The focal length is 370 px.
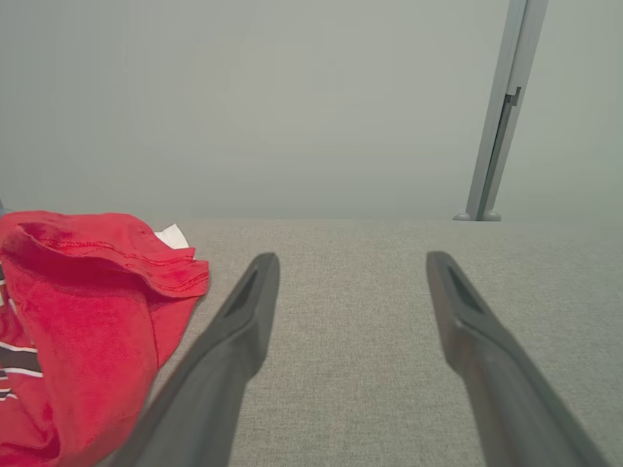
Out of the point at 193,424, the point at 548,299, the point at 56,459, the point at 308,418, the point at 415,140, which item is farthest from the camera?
the point at 415,140

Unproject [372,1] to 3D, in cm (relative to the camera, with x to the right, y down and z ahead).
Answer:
(10.1, -38.5, 61.0)

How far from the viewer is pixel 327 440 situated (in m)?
0.224

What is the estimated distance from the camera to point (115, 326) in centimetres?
26.7

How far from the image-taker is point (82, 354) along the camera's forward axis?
9.77 inches

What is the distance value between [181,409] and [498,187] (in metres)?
0.830

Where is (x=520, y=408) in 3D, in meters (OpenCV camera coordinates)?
(0.034, 0.029, 0.056)

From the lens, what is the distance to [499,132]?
2.326 feet

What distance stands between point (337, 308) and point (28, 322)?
212mm

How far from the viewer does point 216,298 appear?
344 mm

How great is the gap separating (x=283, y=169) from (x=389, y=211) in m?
0.239

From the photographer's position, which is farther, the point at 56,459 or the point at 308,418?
the point at 308,418

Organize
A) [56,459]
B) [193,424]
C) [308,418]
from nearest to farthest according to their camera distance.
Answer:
[193,424] < [56,459] < [308,418]

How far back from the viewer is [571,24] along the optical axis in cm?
60.0

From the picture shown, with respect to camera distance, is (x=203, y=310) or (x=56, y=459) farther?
(x=203, y=310)

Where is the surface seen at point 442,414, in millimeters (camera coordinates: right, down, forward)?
(85, 118, 231)

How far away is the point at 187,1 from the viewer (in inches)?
24.72

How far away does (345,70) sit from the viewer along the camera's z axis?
2.183 ft

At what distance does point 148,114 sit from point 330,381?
2.106 ft

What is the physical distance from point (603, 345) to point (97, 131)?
0.836 m

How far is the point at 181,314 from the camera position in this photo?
31.3 cm

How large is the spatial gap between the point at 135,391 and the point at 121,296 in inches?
2.77

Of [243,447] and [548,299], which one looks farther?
[548,299]
